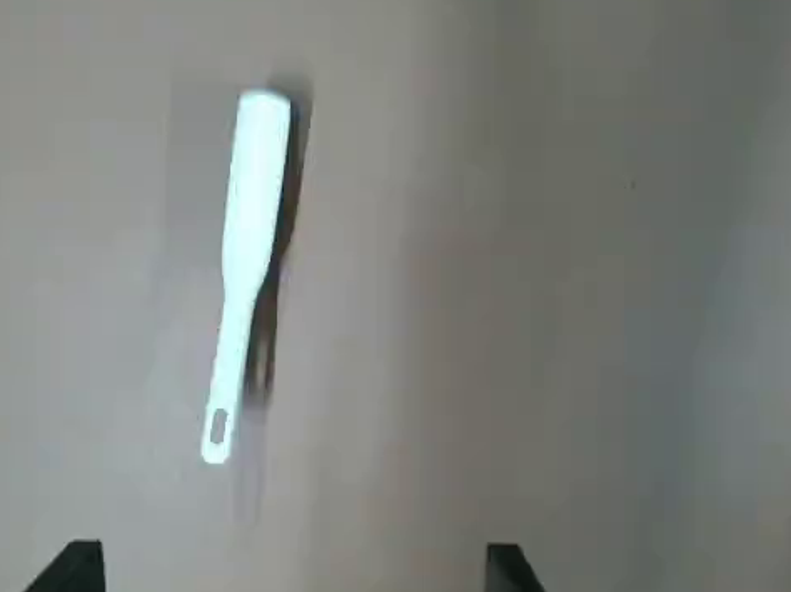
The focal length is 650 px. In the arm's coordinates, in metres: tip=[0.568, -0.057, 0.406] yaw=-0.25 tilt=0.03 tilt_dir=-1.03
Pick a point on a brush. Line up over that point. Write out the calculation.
Brush: at (242, 264)
Spot straight below the gripper: (321, 336)
Gap right in the image ≈ -0.057 m
Gap up in the image ≈ 0.062 m
Image right, in the arm's axes = (cos(yaw), sin(yaw)) = (cos(-0.25), sin(-0.25)) = (0.969, -0.247)
Image up, in the arm's axes = (-sin(yaw), cos(yaw)) = (0.247, 0.969)
Move = gap right × image right + gap up × image up = -0.057 × (0.969, -0.247) + 0.062 × (0.247, 0.969) = (-0.040, 0.074) m
Target = tip + move = (0.568, -0.057) + (-0.040, 0.074) = (0.528, 0.017) m
Distance to move = √((-0.040)² + 0.074²) = 0.084 m
Lined up already (within 0.02 m)? 0.084 ≥ 0.02, so no
